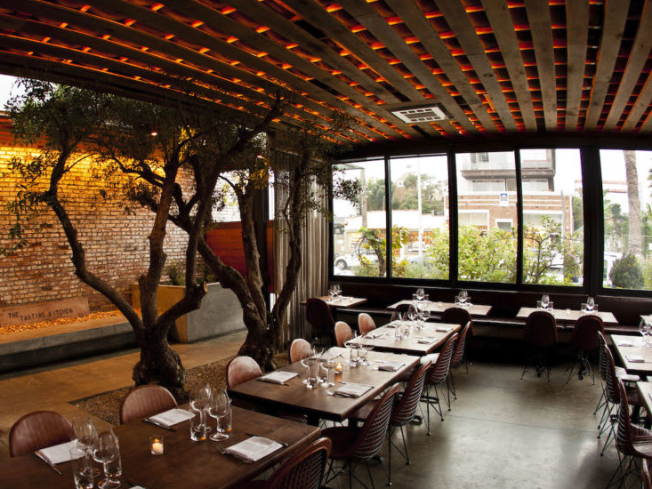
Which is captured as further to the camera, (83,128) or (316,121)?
(316,121)

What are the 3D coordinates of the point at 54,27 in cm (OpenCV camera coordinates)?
(-212, -170, 384)

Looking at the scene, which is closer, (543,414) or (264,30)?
(264,30)

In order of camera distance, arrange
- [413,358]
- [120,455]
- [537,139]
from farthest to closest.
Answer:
[537,139] > [413,358] > [120,455]

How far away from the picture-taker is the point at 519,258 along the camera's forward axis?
9574mm

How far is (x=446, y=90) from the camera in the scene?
6.51 meters

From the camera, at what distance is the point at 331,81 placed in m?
5.76

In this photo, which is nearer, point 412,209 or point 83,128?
point 83,128

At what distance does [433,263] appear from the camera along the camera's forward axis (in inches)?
400

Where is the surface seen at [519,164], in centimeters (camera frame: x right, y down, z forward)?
(333, -138, 955)

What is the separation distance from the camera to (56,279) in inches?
349

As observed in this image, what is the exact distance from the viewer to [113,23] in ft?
12.6

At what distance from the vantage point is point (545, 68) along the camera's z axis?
5606mm

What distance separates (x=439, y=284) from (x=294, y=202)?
4.06 metres

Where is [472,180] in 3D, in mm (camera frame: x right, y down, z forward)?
(2623, -1152, 9838)

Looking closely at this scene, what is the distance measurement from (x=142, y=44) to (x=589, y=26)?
3758 millimetres

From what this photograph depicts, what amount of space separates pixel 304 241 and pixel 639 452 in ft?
22.2

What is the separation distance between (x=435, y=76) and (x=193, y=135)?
9.24ft

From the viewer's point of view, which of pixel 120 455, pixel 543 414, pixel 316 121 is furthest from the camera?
pixel 316 121

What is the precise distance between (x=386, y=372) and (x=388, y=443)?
2.07 feet

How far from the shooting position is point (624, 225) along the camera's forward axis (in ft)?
29.8

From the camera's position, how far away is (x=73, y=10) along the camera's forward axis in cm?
364

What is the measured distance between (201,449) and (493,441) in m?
3.45
